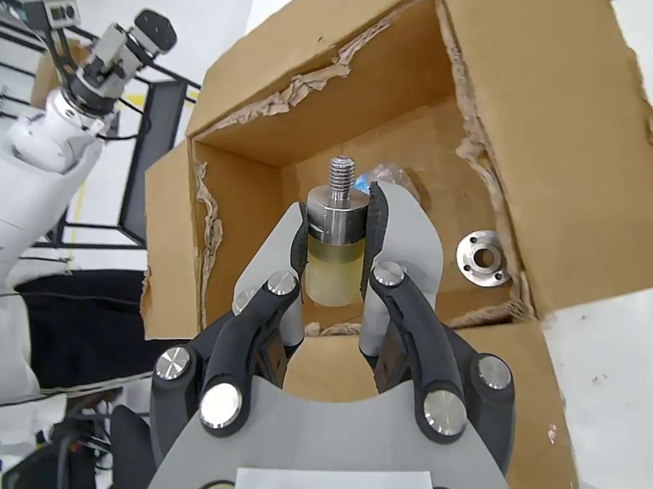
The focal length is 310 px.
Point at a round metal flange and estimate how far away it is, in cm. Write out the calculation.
Position in the image: (484, 259)
Edges: (472, 232), (488, 287)
Apparent span = sqrt((488 - 472)^2 + (287 - 232)^2) = 57 px
Physical span: about 5.9 cm
Distance = focal length * physical span / apparent span = 310 * 5.9 / 57 = 32.1 cm
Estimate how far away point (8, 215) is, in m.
0.402
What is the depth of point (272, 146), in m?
0.414
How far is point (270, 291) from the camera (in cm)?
8.6
